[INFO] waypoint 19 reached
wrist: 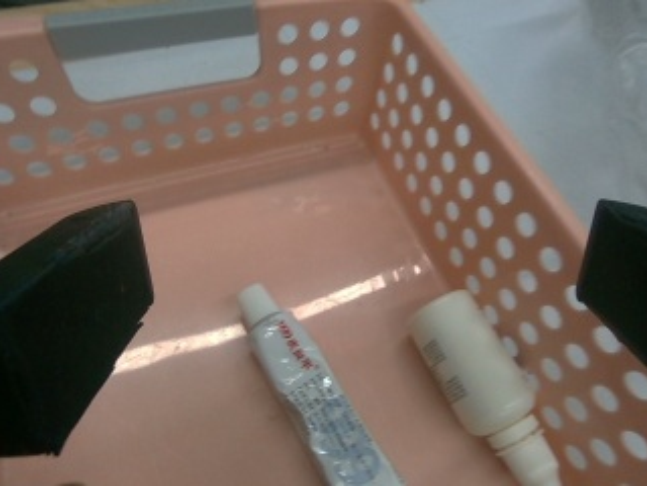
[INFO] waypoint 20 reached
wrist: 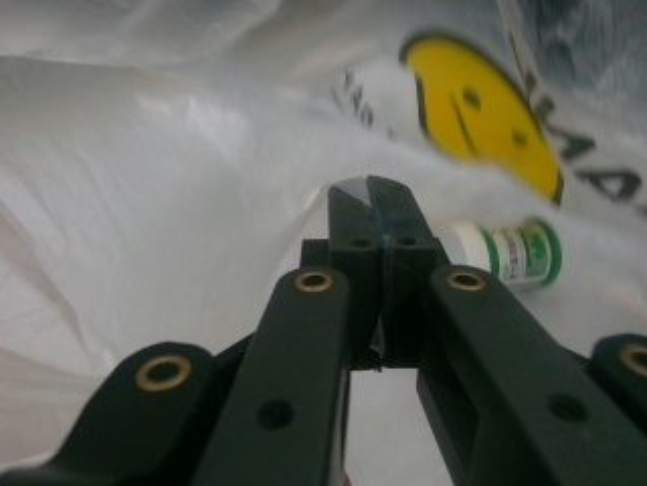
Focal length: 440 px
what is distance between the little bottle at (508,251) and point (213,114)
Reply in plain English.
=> The segment joining the little bottle at (508,251) and point (213,114) has a length of 235 millimetres.
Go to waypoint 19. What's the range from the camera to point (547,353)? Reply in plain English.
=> The estimated depth of point (547,353) from the camera is 158 millimetres.
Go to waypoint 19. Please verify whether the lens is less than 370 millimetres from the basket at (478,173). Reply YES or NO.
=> YES
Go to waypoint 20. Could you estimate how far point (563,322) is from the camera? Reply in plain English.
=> Point (563,322) sits 220 millimetres from the camera.
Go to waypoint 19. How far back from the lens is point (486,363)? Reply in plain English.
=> From the lens, point (486,363) is about 163 millimetres away.
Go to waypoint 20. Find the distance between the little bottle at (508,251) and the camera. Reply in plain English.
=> The camera is separated from the little bottle at (508,251) by 209 millimetres.
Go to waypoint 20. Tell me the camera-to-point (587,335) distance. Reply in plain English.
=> The z-distance from the camera to point (587,335) is 216 millimetres.
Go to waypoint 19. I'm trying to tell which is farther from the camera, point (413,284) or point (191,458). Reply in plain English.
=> Comparing point (191,458) and point (413,284), the more distant object is point (413,284).
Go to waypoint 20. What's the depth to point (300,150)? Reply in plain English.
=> The estimated depth of point (300,150) from the camera is 310 millimetres.
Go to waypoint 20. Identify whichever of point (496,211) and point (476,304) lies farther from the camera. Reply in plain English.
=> Comparing point (476,304) and point (496,211), the more distant object is point (496,211).
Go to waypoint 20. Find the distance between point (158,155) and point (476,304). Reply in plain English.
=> From point (158,155) to point (476,304) it is 275 millimetres.
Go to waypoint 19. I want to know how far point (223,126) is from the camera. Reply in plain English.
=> The distance between the lens and point (223,126) is 219 millimetres.
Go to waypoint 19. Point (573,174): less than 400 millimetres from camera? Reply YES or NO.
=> YES
